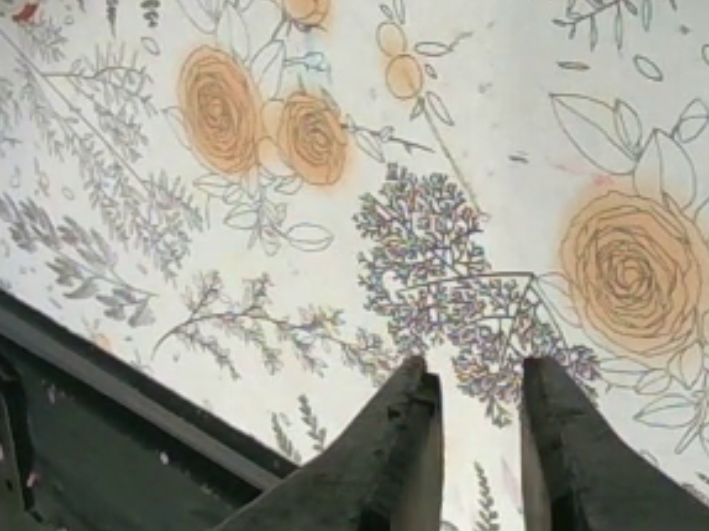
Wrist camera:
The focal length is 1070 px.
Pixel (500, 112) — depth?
~25.1 cm

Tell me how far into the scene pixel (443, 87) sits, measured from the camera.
~26.2 cm

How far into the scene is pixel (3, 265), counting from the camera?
~47.5 cm

